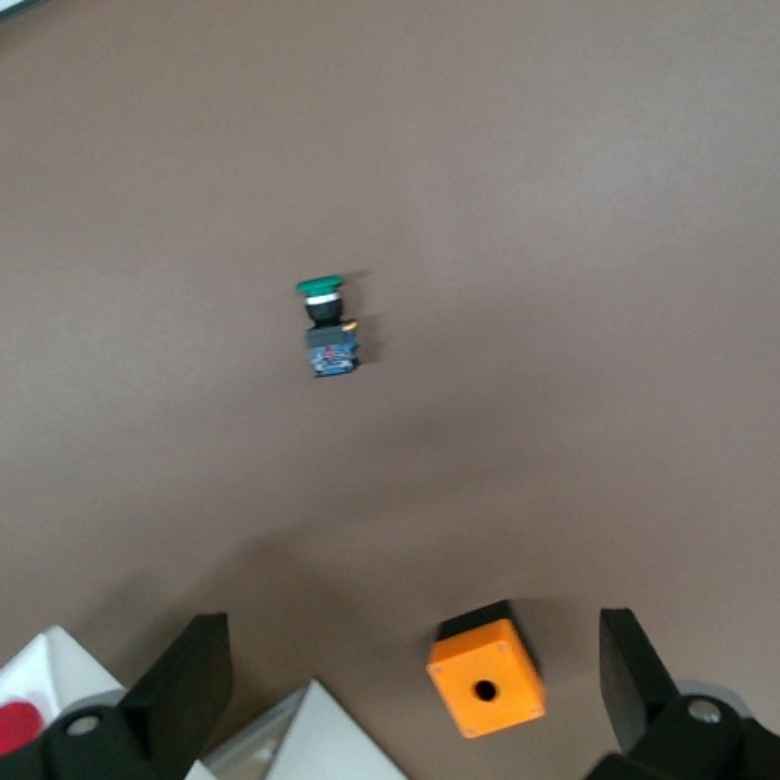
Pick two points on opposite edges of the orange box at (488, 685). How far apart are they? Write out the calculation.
Real size ~ 9.7 cm
Edge pixels: (462, 617), (505, 727)
Size in the image = sqrt((505 - 462)**2 + (727 - 617)**2) = 118 px
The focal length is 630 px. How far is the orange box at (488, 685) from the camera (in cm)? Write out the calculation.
Distance = focal length * real size / size in the image = 630 * 9.7 / 118 = 51.8 cm
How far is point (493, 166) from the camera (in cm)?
48.6
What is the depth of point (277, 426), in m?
0.56
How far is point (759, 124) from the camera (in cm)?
45.6
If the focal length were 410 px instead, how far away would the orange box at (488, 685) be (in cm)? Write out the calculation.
Distance = focal length * real size / size in the image = 410 * 9.7 / 118 = 33.7 cm
